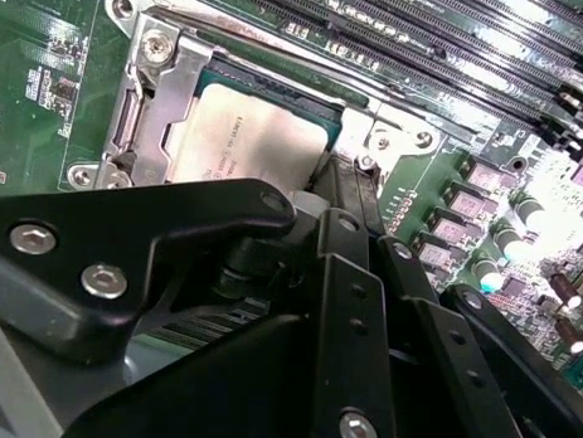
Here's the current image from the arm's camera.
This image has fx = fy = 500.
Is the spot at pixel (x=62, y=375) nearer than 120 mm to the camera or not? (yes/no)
Yes

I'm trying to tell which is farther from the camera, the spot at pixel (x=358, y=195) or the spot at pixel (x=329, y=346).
The spot at pixel (x=358, y=195)

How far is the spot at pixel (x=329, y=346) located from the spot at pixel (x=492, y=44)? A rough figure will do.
105 mm

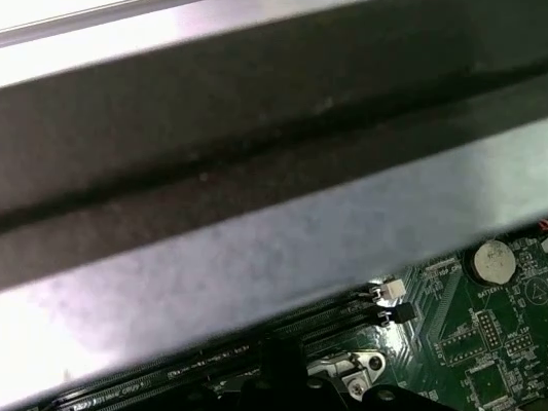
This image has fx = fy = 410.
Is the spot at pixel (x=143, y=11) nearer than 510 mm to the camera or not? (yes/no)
Yes

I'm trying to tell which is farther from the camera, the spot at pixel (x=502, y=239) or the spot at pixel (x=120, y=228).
The spot at pixel (x=502, y=239)

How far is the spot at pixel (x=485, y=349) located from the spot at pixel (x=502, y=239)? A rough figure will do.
51 mm

